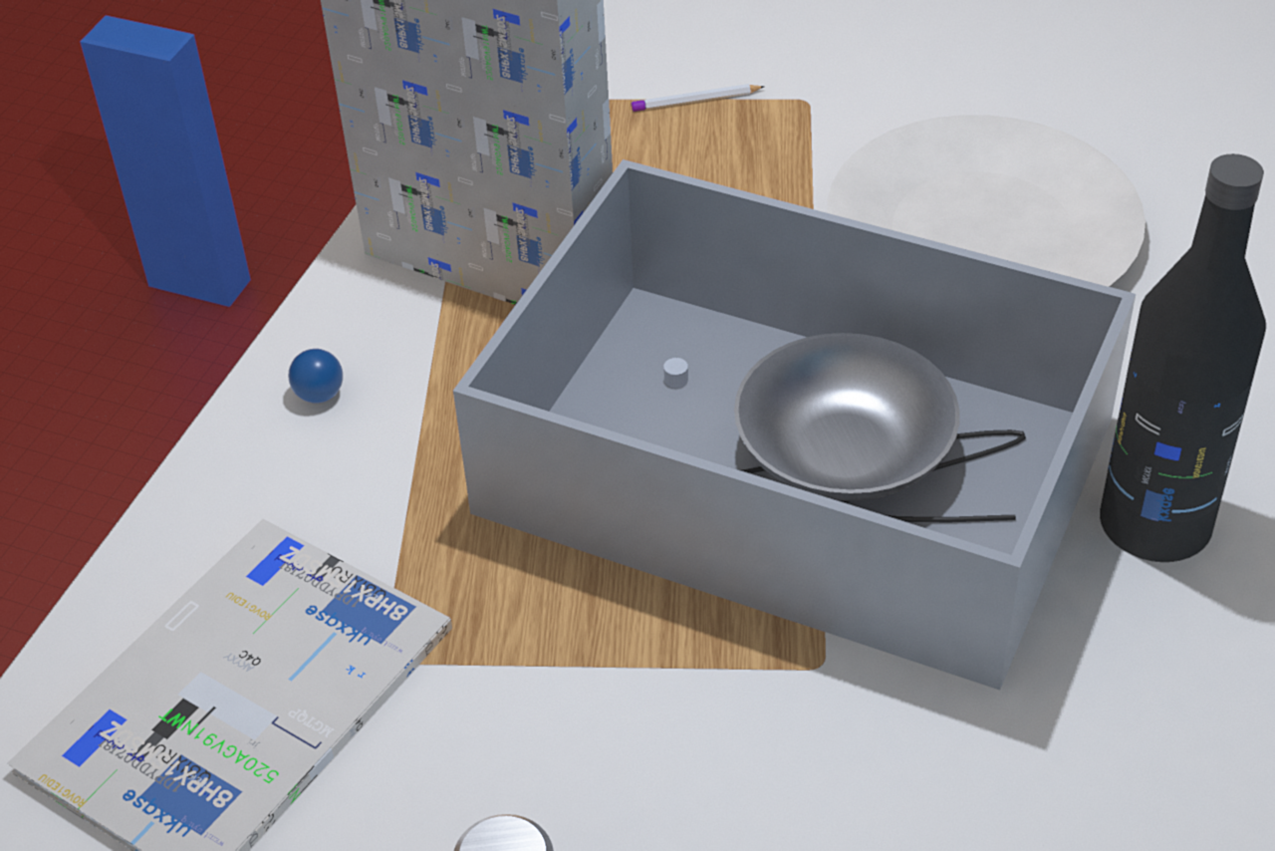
> distance from the bowl located at (847, 416) to the ball located at (315, 375)?
A. 0.4 metres B. 0.3 metres
A
> What's the depth of the pencil located at (694, 97) in this frame?
A. 1.7 metres B. 2.5 metres
A
> How far does the ball located at (315, 375) lie from the point of view of this shot?
A. 2.4 metres B. 1.4 metres C. 6.4 metres D. 3.9 metres
B
